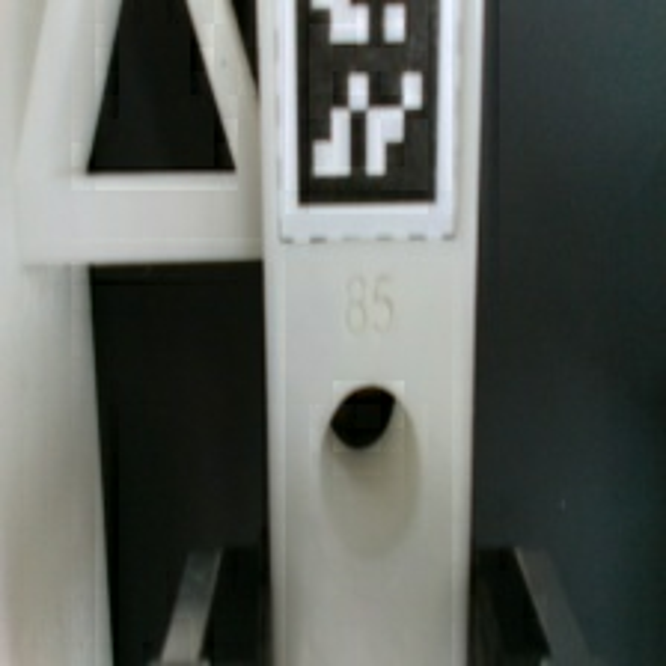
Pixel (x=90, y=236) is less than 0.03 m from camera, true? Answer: No
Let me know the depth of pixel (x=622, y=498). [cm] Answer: 10.9 cm.
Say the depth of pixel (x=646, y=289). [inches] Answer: Pixel (x=646, y=289) sits about 4.1 in away.
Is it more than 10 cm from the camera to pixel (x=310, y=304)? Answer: No
